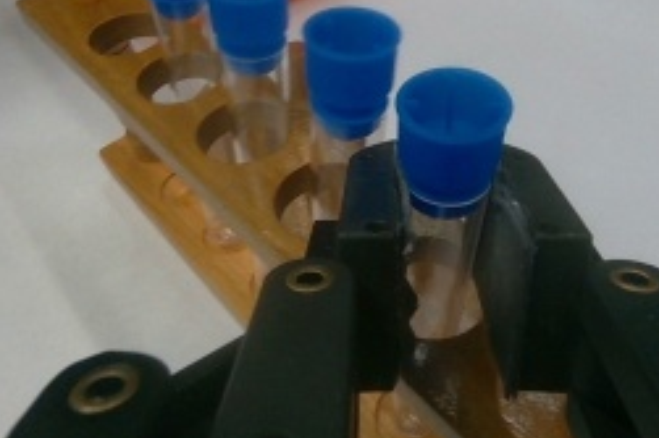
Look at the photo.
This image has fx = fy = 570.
Please tell me how long the blue cap at [350, 35] is.
Answer: 0.019 meters.
need width of the blue cap at [350, 35]
Answer: 0.012 meters.
Tell me the distance from the viewpoint to the blue cap at [350, 35].
A. 0.037 meters B. 0.082 meters
Answer: B.
